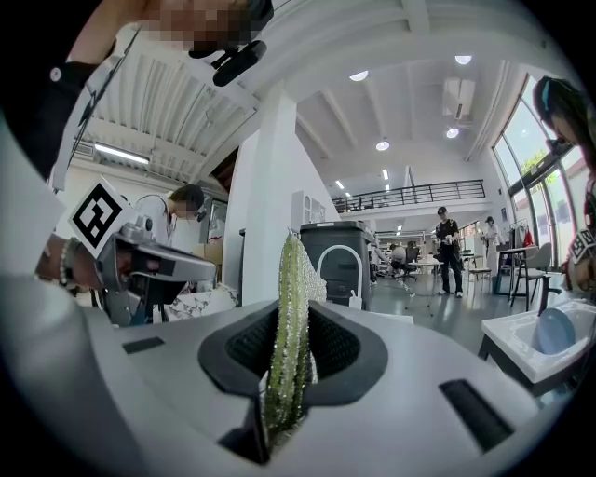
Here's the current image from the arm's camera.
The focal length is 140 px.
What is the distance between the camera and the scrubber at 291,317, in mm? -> 73 mm
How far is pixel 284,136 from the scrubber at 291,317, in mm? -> 1240 mm
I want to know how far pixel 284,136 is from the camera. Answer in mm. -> 986 mm
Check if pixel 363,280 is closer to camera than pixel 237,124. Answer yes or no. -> yes
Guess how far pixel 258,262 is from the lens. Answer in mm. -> 795 mm
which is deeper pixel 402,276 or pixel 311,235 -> pixel 402,276
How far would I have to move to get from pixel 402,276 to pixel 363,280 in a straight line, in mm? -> 3459 mm
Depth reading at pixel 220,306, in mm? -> 813 mm
